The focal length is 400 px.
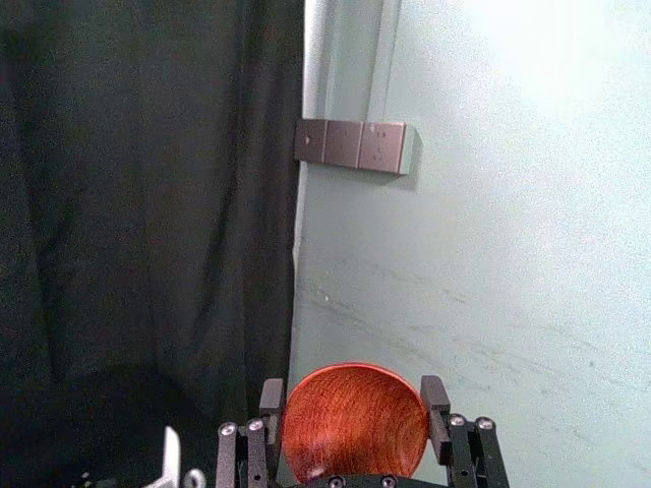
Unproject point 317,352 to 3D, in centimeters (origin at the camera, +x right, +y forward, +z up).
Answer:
(-1.6, 92.4, -24.8)

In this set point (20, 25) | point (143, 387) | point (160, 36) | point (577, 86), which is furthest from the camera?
point (143, 387)

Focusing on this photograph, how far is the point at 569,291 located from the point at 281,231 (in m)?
0.56

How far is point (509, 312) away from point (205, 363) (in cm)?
65.7

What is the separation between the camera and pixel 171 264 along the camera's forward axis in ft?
2.67

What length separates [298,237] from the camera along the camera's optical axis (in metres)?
0.92

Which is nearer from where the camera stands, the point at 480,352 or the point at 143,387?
the point at 480,352

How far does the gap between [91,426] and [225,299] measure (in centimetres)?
33.9

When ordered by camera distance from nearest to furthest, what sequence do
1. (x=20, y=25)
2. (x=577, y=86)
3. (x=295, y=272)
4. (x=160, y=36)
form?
(x=577, y=86) < (x=20, y=25) < (x=160, y=36) < (x=295, y=272)

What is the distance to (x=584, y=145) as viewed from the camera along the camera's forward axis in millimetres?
551

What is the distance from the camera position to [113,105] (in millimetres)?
681

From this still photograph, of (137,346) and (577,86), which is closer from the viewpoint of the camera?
(577,86)

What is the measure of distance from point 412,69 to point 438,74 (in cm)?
5.4

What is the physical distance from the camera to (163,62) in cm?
70.6

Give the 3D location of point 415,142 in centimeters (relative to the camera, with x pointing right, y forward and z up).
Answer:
(16.2, 71.7, 18.3)

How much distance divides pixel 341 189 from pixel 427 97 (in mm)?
248

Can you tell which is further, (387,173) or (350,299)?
(350,299)

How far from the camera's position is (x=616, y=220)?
0.54 m

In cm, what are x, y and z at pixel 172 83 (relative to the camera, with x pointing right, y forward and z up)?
(-27.6, 72.2, 29.2)

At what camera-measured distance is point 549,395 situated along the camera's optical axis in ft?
2.00

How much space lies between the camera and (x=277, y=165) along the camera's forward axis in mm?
854

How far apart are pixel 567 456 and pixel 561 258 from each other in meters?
0.30

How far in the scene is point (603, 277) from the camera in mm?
550
